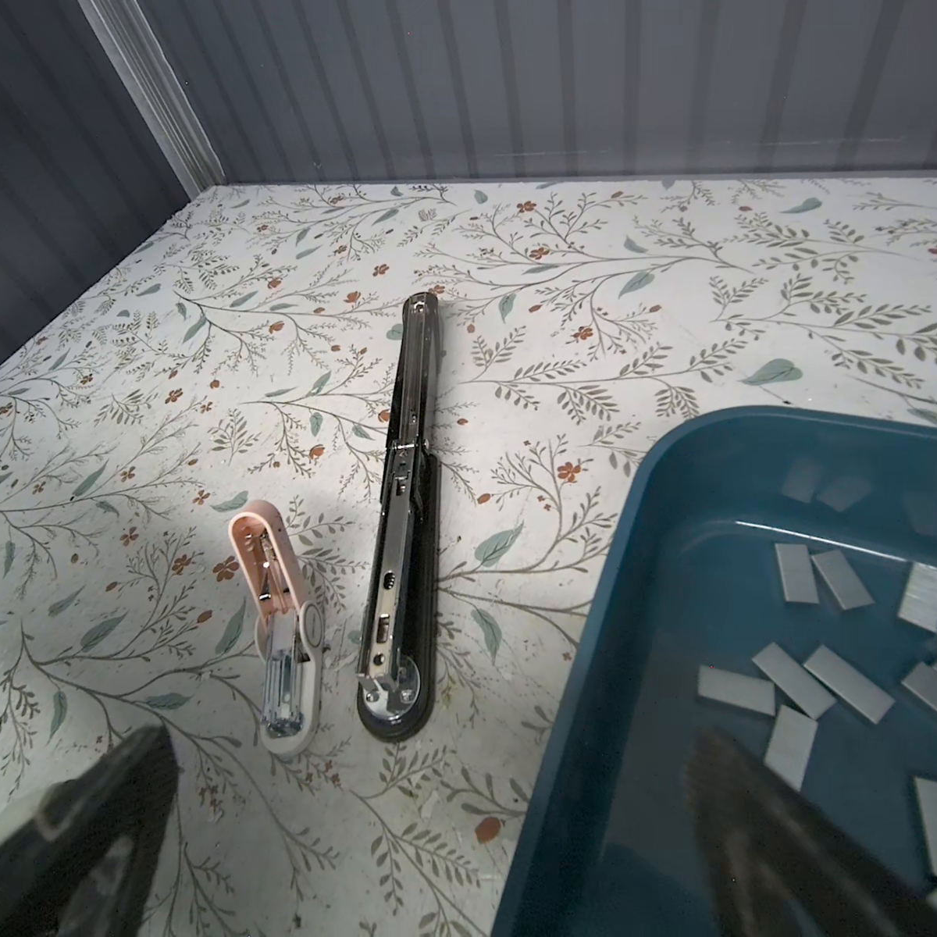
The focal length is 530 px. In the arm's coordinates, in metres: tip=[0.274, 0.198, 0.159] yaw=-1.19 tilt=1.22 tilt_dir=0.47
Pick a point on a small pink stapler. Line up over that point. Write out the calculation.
Small pink stapler: pixel (289, 616)
Spot straight below the gripper: (523, 869)
Gap right in the picture ~ -0.106 m
Gap up in the picture ~ 0.102 m
Picture right, in the arm's axes = (cos(yaw), sin(yaw)) = (cos(-1.19), sin(-1.19)) = (0.372, -0.928)
Picture up, in the arm's axes = (-sin(yaw), cos(yaw)) = (0.928, 0.372)
Move = gap right * picture right + gap up * picture up = -0.106 * (0.372, -0.928) + 0.102 * (0.928, 0.372) = (0.055, 0.136) m
Target = tip + move = (0.274, 0.198) + (0.055, 0.136) = (0.329, 0.334) m
Length of the move = sqrt(0.055**2 + 0.136**2) = 0.147 m
Already lined up (within 0.02 m)? 0.147 >= 0.02, so no
